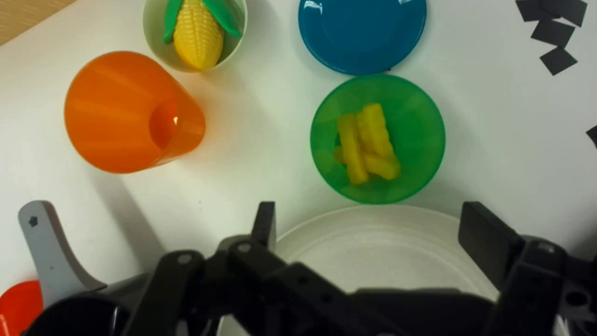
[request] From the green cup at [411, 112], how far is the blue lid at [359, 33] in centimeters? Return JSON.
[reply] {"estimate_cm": 9.1}
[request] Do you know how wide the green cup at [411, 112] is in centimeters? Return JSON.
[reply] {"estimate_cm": 7.5}
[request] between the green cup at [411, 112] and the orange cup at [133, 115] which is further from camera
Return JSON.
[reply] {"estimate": "orange cup"}
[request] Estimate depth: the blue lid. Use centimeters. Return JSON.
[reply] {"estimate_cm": 26.6}
